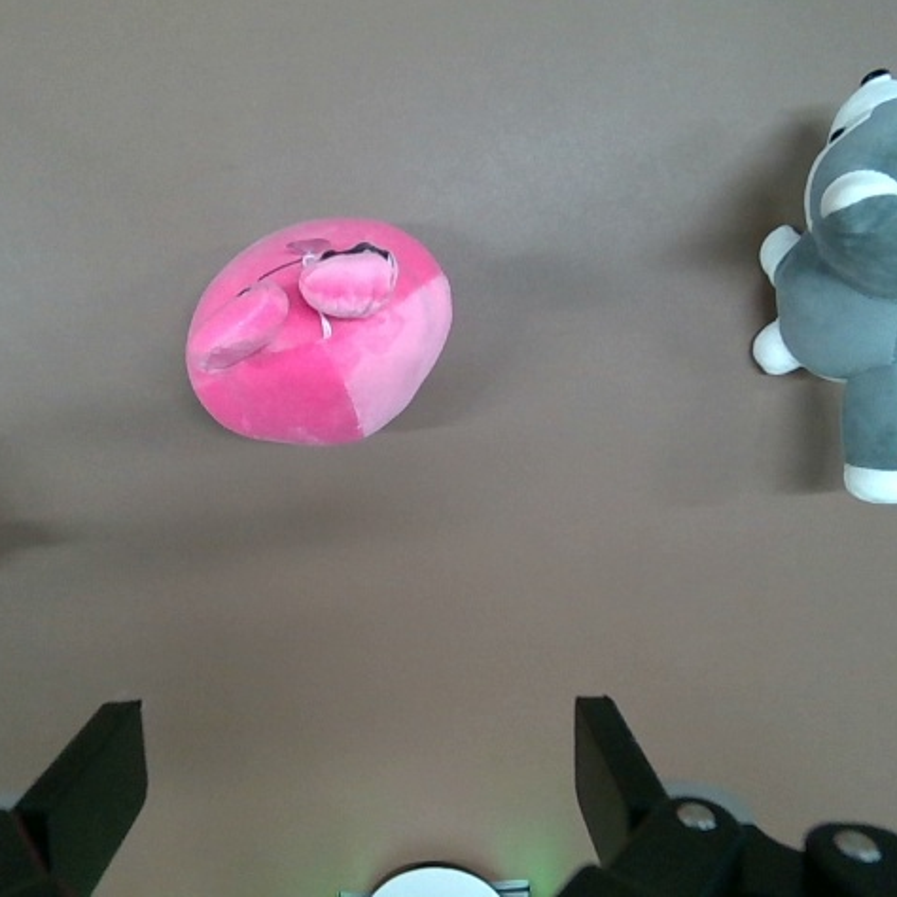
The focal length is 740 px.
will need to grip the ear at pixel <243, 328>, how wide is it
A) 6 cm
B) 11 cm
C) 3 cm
C
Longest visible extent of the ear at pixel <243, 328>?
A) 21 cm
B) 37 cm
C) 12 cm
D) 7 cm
D
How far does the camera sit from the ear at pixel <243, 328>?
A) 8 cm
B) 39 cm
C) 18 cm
B
